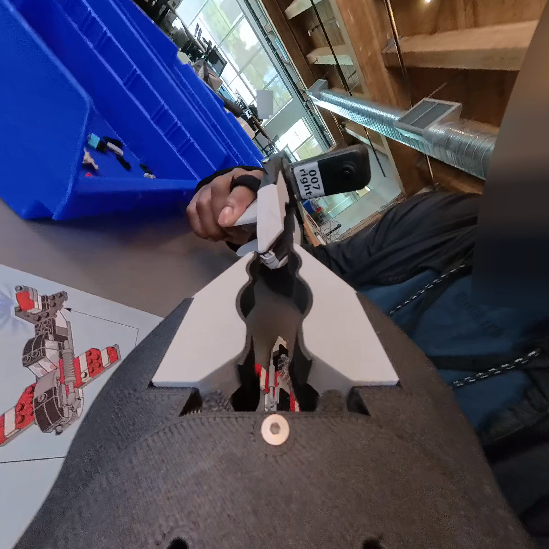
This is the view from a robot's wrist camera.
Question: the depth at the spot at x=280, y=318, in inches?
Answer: I'd estimate 15.7 in.

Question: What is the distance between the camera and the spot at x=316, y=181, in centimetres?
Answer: Somewhere near 26.7 cm.

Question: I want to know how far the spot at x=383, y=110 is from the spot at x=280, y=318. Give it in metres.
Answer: Roughly 4.829 m.

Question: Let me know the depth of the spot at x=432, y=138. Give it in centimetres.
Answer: It's 294.4 cm away.

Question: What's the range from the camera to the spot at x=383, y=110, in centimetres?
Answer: 386.2 cm from the camera.

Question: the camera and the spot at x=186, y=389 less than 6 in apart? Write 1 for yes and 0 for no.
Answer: 1

